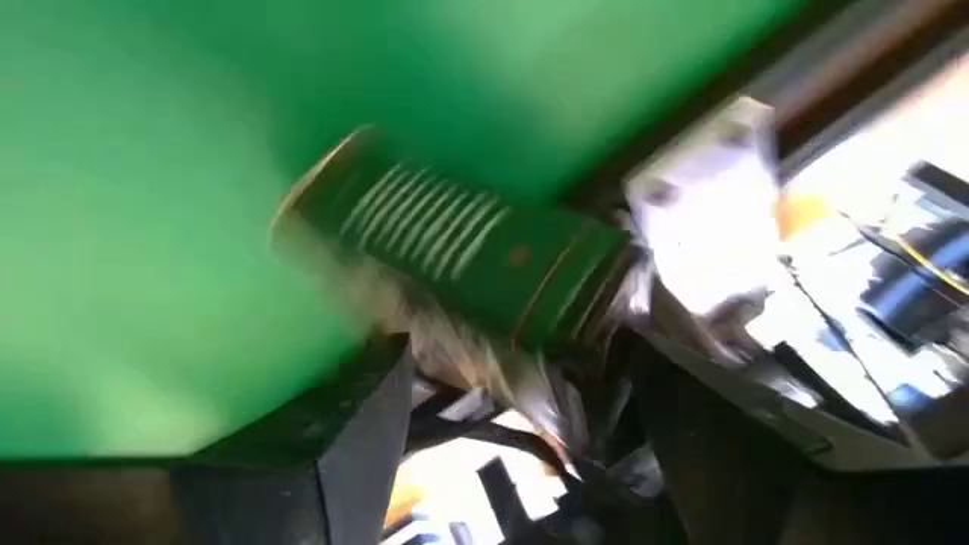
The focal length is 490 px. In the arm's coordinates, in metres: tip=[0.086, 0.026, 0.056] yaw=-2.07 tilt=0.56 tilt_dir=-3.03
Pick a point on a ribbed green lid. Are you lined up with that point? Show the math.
Ribbed green lid: at (409, 227)
Where the gripper would land: (433, 163)
Offset right in the picture ≈ -0.017 m
Offset up in the picture ≈ 0.012 m (as if seen from straight overhead; perspective puts the point's pixel below the landing spot)
Picture right, in the arm's axes = (cos(yaw), sin(yaw)) = (cos(-2.07), sin(-2.07)) = (-0.479, -0.878)
Picture up, in the arm's axes = (-sin(yaw), cos(yaw)) = (0.878, -0.479)
Move = offset right × picture right + offset up × picture up = -0.017 × (-0.479, -0.878) + 0.012 × (0.878, -0.479) = (0.019, 0.009) m
Target = tip + move = (0.086, 0.026) + (0.019, 0.009) = (0.105, 0.035) m
Distance to move = √(0.019² + 0.009²) = 0.021 m
Lined up (within 0.02 m)? 0.021 ≥ 0.02, so no
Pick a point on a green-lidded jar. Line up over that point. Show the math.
Green-lidded jar: at (453, 249)
Where the gripper would land: (433, 163)
Offset right in the picture ≈ -0.010 m (as if seen from straight overhead; perspective puts the point's pixel right of the landing spot)
Offset up in the picture ≈ 0.014 m (as if seen from straight overhead; perspective puts the point's pixel below the landing spot)
Picture right, in the arm's axes = (cos(yaw), sin(yaw)) = (cos(-2.07), sin(-2.07)) = (-0.479, -0.878)
Picture up, in the arm's axes = (-sin(yaw), cos(yaw)) = (0.878, -0.479)
Move = offset right × picture right + offset up × picture up = -0.010 × (-0.479, -0.878) + 0.014 × (0.878, -0.479) = (0.017, 0.002) m
Target = tip + move = (0.086, 0.026) + (0.017, 0.002) = (0.103, 0.028) m
Distance to move = √(0.017² + 0.002²) = 0.017 m
Lined up before the move (within 0.02 m)? 0.017 < 0.02, so yes
